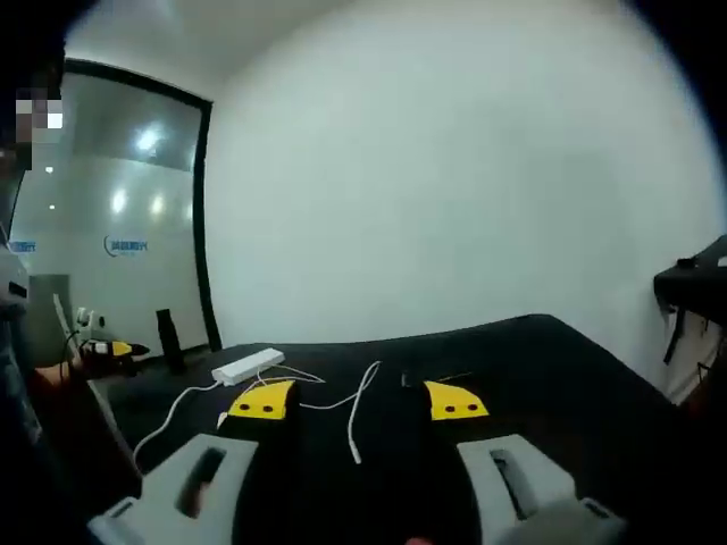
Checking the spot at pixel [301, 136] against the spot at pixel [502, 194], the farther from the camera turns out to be the spot at pixel [301, 136].
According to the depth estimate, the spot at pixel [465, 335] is 57 cm from the camera.
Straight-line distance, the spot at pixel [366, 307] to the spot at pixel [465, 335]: 32 cm.
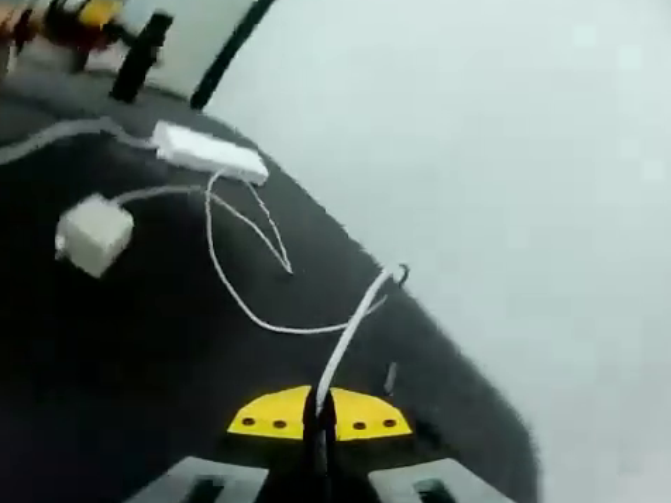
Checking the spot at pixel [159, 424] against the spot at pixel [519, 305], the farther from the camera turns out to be the spot at pixel [519, 305].
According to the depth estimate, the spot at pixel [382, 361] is 32 cm from the camera.
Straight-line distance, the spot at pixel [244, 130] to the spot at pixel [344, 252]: 55 cm.
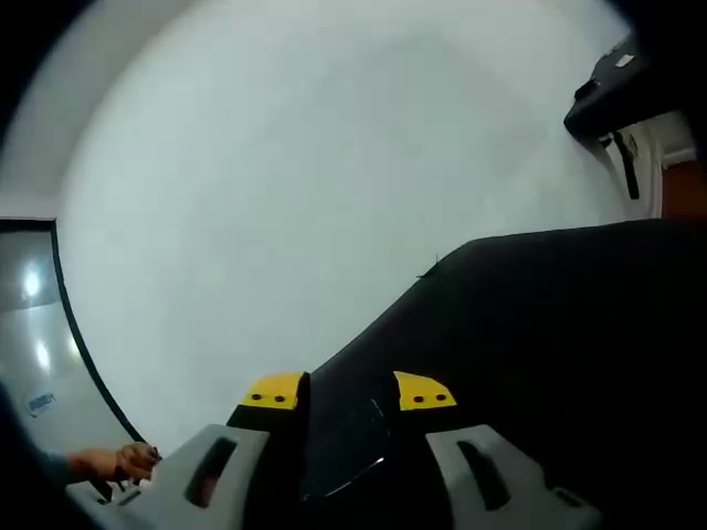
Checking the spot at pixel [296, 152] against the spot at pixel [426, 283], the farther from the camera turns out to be the spot at pixel [296, 152].
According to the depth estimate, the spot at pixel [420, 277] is 39 cm from the camera.
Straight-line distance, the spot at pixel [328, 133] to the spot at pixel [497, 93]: 43 cm.
